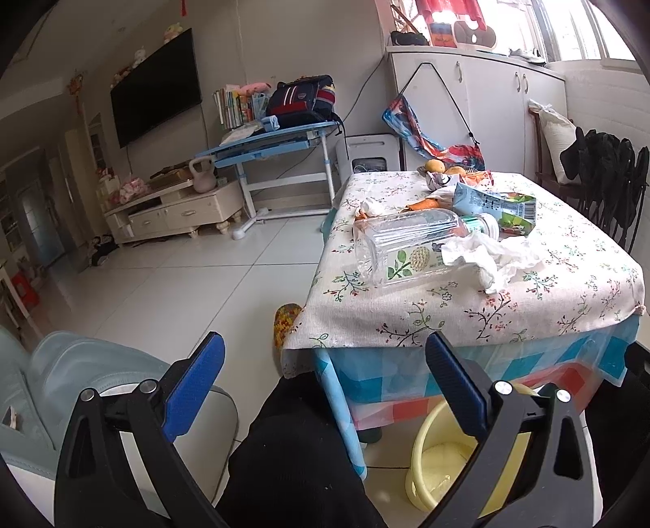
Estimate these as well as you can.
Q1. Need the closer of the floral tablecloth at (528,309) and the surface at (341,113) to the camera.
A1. floral tablecloth at (528,309)

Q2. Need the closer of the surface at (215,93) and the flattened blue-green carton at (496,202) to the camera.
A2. flattened blue-green carton at (496,202)

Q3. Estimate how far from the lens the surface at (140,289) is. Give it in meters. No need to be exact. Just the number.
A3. 1.21

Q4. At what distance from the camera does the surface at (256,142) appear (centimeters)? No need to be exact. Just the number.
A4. 114

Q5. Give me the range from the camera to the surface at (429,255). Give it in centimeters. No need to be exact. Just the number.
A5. 21

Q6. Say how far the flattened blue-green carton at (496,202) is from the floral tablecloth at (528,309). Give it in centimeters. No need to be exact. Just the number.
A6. 17

